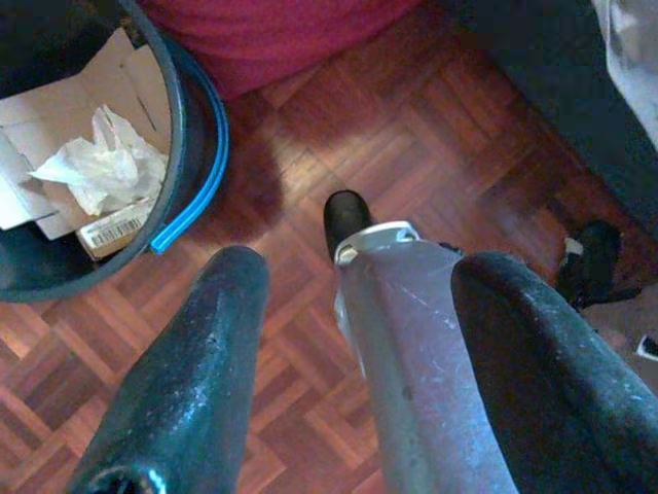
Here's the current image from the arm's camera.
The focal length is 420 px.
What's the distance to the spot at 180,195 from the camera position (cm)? 35.5cm
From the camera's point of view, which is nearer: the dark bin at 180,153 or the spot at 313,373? The dark bin at 180,153
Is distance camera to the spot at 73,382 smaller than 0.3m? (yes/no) No
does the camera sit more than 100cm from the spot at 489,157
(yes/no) No
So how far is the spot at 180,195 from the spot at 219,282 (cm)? 30.2cm
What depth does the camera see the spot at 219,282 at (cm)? 7.8cm
